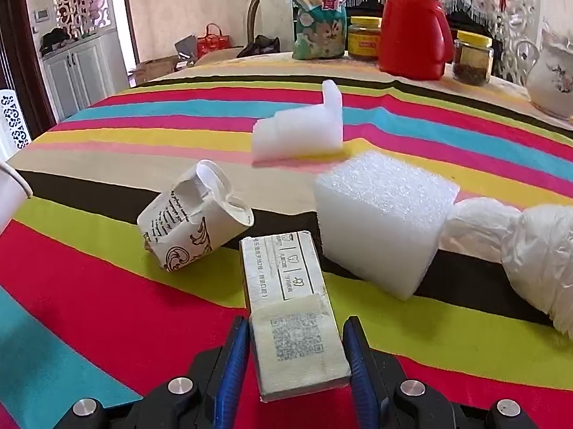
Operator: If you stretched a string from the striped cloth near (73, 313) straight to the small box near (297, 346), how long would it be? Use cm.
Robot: 16 cm
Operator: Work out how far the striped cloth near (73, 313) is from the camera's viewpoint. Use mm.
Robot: 173 mm
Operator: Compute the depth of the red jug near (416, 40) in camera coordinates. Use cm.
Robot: 48 cm
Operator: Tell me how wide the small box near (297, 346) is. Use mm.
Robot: 31 mm
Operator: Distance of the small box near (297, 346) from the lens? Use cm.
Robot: 11 cm
